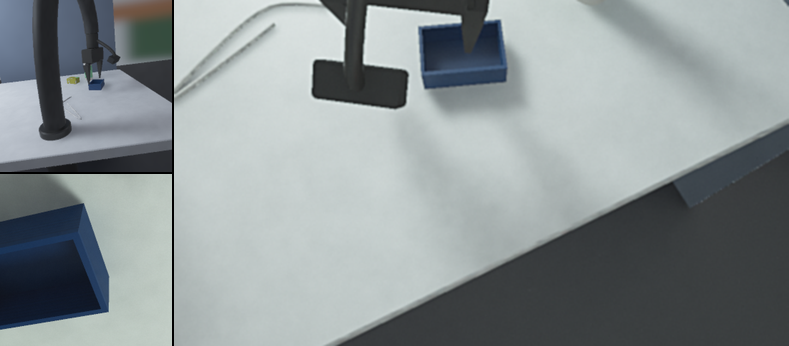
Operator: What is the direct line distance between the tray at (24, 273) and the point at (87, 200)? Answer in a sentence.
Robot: I get 72 millimetres.
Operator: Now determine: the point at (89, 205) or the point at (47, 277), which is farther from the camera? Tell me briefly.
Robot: Looks like the point at (47, 277).
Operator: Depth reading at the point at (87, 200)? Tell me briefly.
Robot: About 149 millimetres.
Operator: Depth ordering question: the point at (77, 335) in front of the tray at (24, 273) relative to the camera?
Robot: nope
